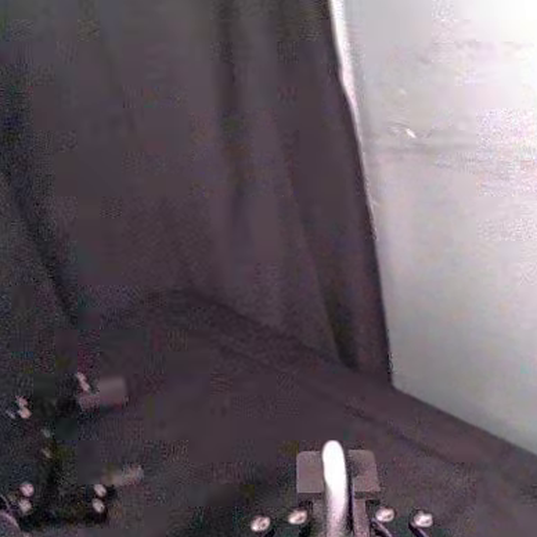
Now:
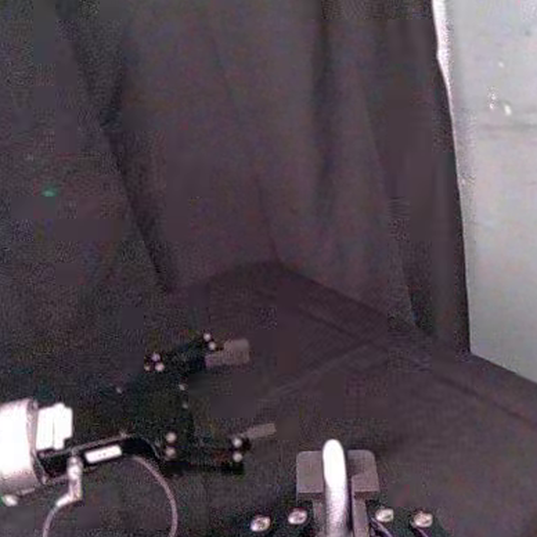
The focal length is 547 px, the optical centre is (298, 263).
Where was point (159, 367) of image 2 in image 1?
[25, 413]
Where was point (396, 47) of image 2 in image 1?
[301, 72]
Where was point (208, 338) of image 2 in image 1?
[81, 379]
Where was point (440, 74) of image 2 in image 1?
[346, 97]
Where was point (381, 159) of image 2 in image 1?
[292, 183]
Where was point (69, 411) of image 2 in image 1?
out of view
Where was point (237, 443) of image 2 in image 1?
[101, 491]
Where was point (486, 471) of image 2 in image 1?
hidden
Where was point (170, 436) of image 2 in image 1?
[28, 489]
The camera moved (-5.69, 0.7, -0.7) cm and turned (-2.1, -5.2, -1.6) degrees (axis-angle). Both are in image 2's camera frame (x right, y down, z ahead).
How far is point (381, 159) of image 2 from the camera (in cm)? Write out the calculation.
In image 1: (292, 183)
Lens distortion: small
Corrected for the turn = (292, 183) rotated by (2.1, 5.2, 1.6) degrees = (344, 163)
Shift in x = 344 - 381 = -37 px
Pixels from centre = 344 - 298 = 46 px
Depth = (focal length * move right - pixels from centre * move ahead) / shift = (547 * (-5.69) - 46 * (-0.7)) / (-37) = (-3112.43 - (-32.2)) / (-37) = -3080.23 / (-37) = 83.2 cm
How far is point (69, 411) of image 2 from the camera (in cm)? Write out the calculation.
In image 1: out of view, so can't triangulate
Estimated depth ~ 36.2 cm
